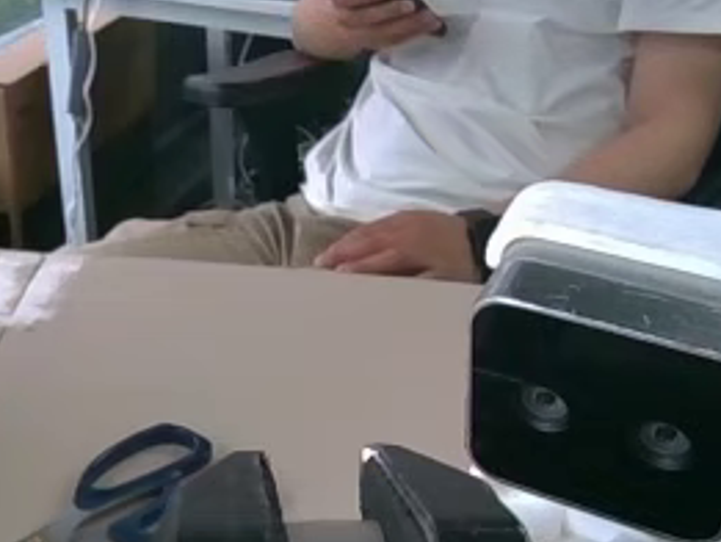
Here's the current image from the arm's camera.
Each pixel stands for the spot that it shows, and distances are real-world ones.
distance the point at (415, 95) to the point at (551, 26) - 0.137 m
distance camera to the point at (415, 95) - 1.089 m
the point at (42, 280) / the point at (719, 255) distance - 0.552 m
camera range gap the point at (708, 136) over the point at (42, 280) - 0.404 m
